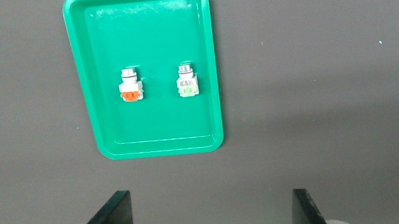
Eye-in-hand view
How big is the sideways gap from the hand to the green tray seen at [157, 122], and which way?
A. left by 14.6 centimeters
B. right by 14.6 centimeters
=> A.
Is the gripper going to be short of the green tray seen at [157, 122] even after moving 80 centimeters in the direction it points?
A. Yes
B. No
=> B.
